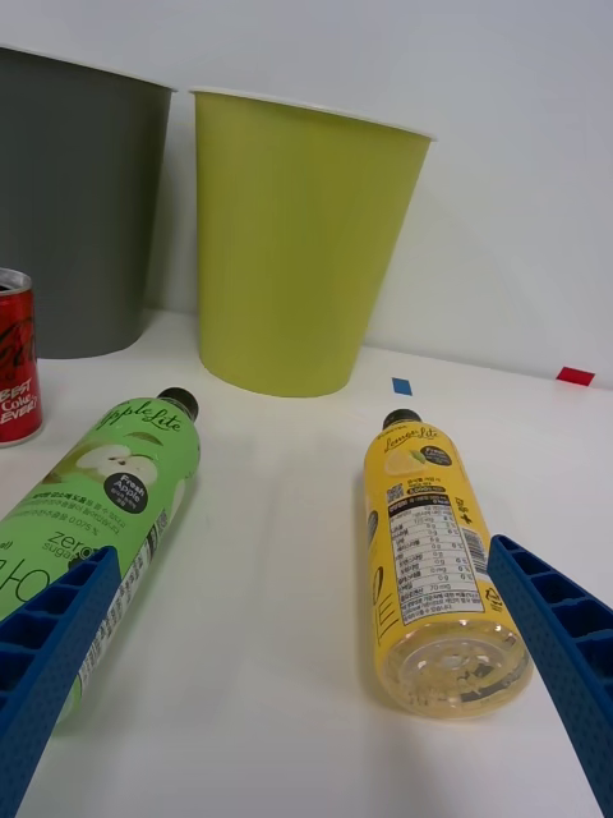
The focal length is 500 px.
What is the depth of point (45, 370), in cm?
42.4
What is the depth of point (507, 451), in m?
0.441
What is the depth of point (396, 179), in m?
0.376
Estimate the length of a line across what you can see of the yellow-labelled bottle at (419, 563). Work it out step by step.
Real size: about 15.7 cm
Edge pixels: (377, 438), (470, 715)
Apparent size = sqrt((470 - 377)^2 + (715 - 438)^2) = 292 px
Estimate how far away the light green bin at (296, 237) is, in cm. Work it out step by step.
Real size: about 22.6 cm
Edge pixels: (259, 392), (314, 109)
Apparent size = sqrt((314 - 259)^2 + (392 - 109)^2) = 288 px
Distance = focal length * real size / apparent size = 500 * 22.6 / 288 = 39.2 cm
